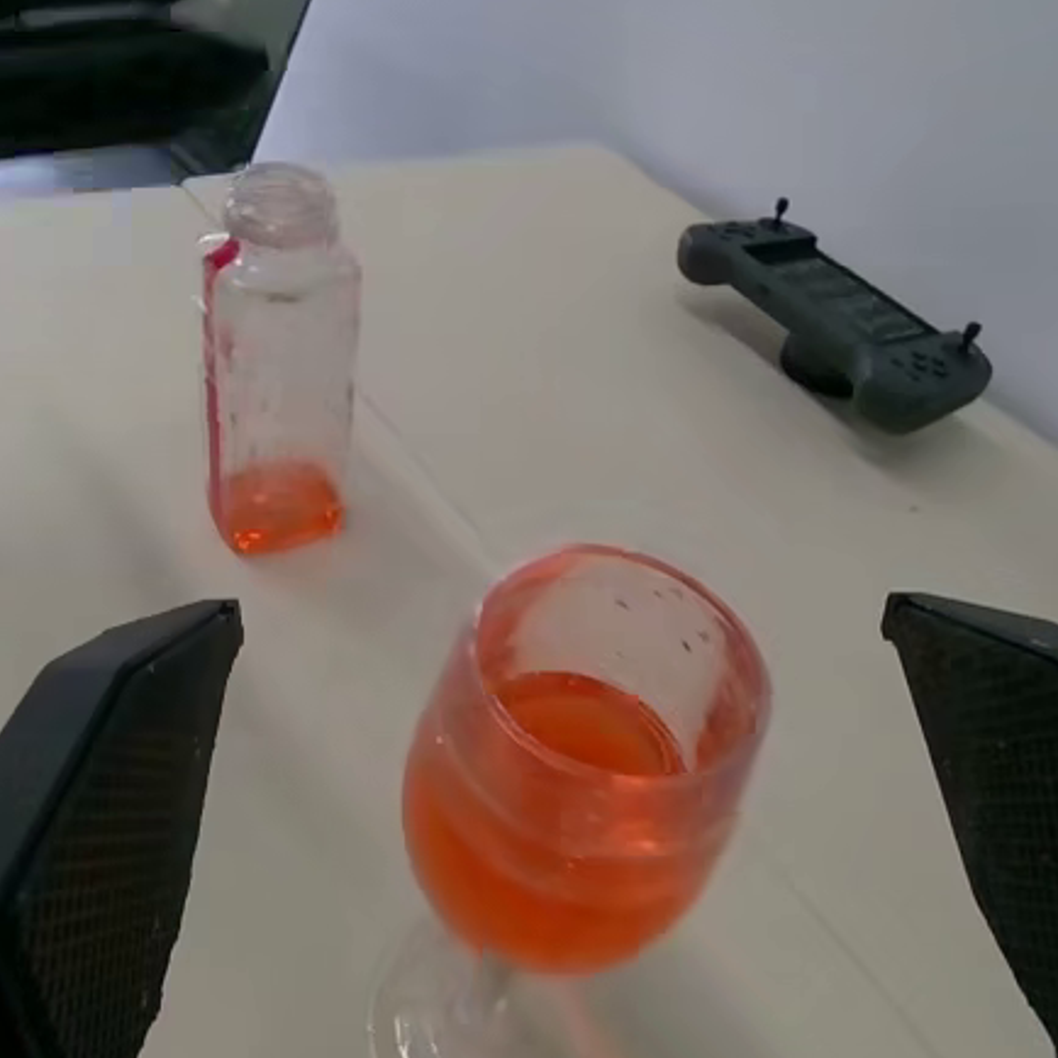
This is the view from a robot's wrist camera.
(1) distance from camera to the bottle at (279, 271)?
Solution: 32.7 cm
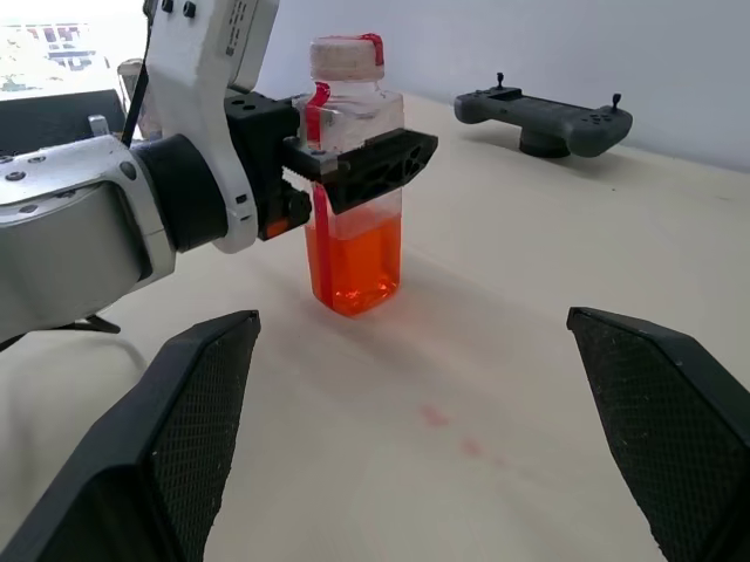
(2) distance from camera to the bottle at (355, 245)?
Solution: 28.9 cm
